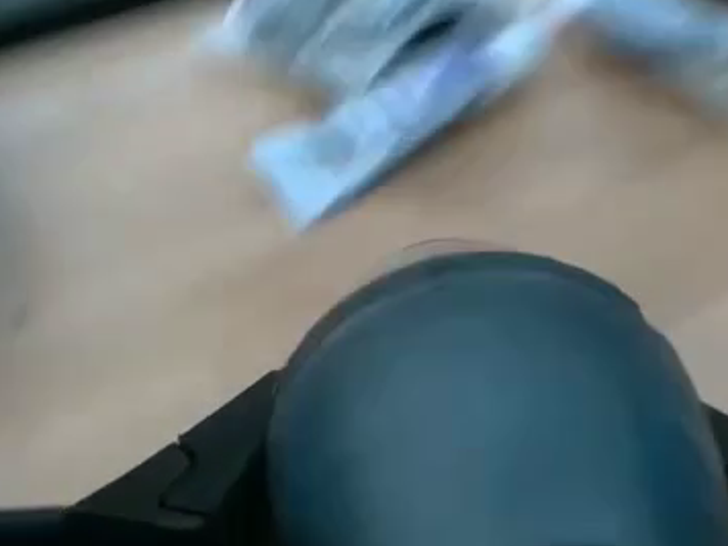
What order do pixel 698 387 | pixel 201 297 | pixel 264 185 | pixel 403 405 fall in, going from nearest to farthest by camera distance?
pixel 403 405, pixel 698 387, pixel 201 297, pixel 264 185

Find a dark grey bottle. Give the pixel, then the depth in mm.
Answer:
(502, 424), 56 mm

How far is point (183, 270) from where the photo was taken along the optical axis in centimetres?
20.2

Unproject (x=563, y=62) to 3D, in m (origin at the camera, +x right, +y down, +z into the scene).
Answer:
(0.075, -0.079, 0.244)

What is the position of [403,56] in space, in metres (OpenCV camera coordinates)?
(0.014, -0.076, 0.230)

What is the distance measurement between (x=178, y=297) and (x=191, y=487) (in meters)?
0.134

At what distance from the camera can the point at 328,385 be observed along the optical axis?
0.068m

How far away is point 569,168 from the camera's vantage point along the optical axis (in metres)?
0.206

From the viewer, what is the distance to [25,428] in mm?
172

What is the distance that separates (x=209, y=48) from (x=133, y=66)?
3.4 cm

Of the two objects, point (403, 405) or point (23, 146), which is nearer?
point (403, 405)

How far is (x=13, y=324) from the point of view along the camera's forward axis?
0.648ft

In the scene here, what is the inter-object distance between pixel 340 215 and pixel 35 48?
203mm

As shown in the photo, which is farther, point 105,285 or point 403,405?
point 105,285

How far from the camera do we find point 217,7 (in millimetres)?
316

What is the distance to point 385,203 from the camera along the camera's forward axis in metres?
0.208

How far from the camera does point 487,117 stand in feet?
0.749

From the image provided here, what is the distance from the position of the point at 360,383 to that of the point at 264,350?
115mm
